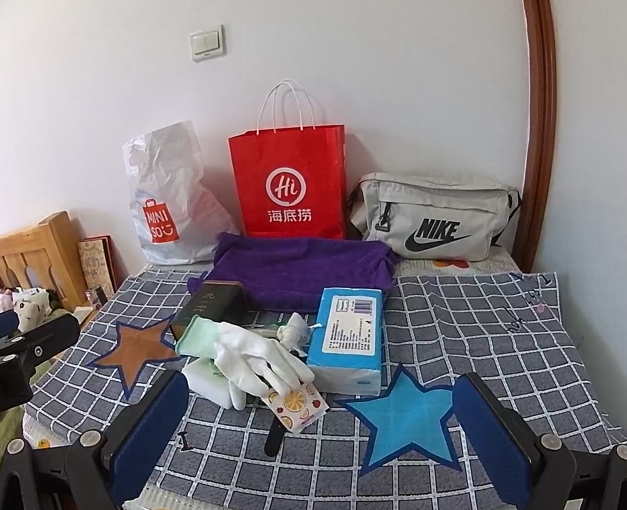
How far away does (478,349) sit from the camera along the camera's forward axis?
0.403m

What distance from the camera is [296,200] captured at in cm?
65.8

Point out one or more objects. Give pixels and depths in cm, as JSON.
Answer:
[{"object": "checked cloth", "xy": [466, 323], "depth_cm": 46.2}]

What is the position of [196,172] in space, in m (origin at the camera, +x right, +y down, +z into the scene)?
(-0.248, -0.178, 0.617)

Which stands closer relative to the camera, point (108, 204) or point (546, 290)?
point (546, 290)

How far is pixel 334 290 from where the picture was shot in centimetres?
47.2

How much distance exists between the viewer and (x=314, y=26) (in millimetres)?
581

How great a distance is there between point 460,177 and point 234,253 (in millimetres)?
545

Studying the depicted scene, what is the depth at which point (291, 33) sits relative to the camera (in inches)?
23.37

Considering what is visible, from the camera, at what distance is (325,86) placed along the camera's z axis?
649mm

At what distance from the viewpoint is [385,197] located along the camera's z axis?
0.636 metres

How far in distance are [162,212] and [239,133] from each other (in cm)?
27.5

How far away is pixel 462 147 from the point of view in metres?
0.670

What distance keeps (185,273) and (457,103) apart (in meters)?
0.751

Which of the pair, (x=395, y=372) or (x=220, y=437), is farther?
(x=395, y=372)

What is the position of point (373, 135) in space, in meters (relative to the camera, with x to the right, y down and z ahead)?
(0.139, -0.285, 0.691)

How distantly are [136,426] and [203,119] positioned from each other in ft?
2.588

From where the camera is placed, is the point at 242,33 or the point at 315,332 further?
the point at 242,33
